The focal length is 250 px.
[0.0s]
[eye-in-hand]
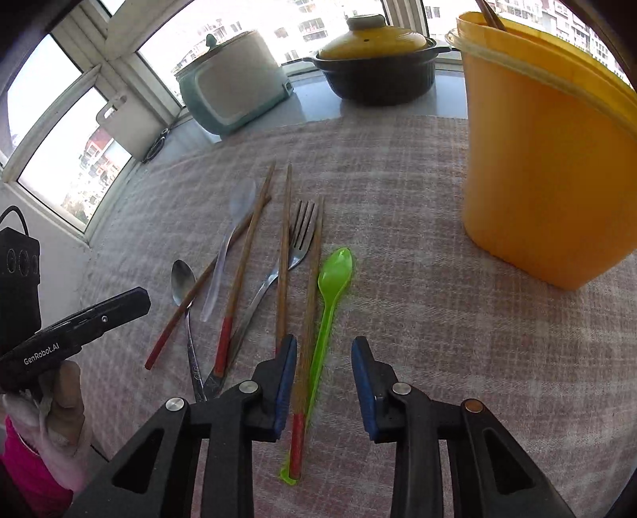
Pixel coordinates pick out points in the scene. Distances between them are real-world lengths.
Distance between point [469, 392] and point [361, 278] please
10.5 centimeters

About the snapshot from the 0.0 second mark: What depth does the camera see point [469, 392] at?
11.6 centimeters

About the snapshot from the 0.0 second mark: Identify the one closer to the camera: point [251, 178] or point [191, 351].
point [191, 351]

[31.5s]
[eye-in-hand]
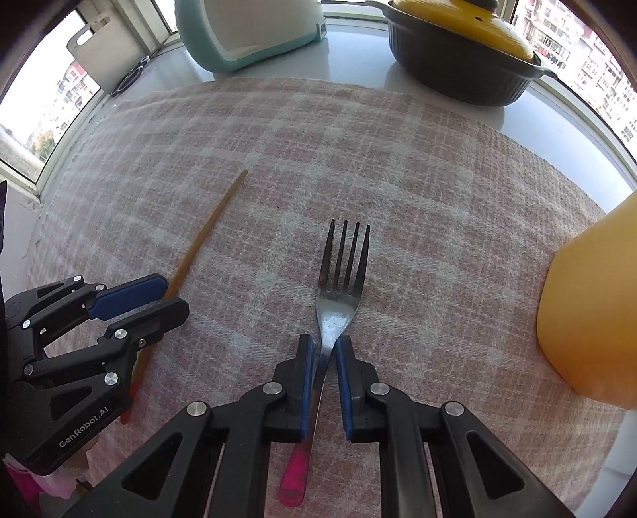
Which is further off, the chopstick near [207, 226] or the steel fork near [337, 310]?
the chopstick

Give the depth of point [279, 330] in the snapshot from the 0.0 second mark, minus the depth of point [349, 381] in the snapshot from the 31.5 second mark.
8.5 centimeters

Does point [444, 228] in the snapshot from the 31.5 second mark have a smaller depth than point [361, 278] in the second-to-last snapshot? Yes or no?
yes

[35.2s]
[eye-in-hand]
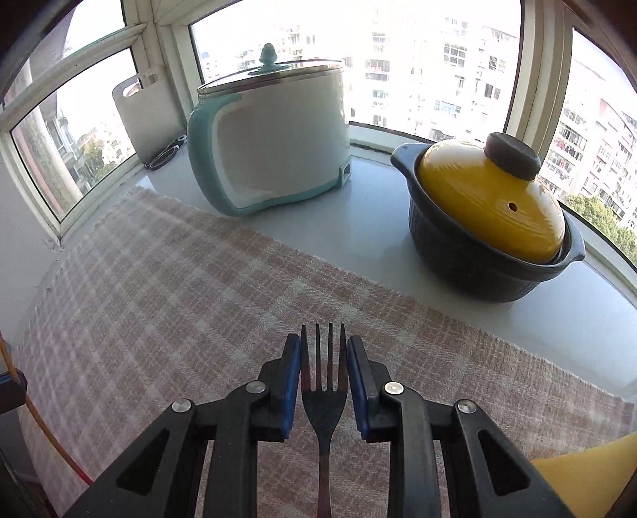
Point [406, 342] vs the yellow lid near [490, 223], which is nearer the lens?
the yellow lid near [490, 223]

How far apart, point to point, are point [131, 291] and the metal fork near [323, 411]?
24.8 centimeters

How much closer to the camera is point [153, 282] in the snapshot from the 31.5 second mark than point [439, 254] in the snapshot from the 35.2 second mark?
4.5 centimeters

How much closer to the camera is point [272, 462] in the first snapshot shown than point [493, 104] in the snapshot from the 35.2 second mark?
7.0 centimeters

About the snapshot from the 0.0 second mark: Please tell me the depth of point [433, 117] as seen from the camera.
21.2 centimeters

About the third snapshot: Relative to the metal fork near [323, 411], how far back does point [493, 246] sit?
2.0 centimeters

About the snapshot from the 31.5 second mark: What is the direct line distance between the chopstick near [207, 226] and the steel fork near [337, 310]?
10.1 centimeters

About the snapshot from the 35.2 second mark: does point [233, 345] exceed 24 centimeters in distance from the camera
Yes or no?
no

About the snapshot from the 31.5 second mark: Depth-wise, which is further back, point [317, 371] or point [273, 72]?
point [273, 72]

